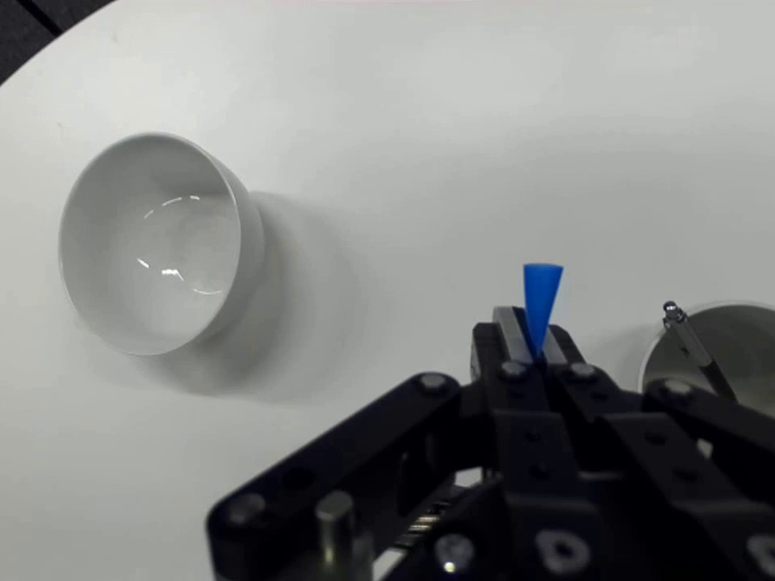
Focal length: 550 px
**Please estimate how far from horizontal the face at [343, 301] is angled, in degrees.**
0

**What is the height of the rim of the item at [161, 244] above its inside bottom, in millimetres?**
72

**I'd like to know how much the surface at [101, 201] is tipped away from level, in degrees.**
65

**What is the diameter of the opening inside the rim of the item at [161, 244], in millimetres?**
142

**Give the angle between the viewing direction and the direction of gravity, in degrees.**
18

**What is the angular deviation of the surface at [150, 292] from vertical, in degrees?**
37

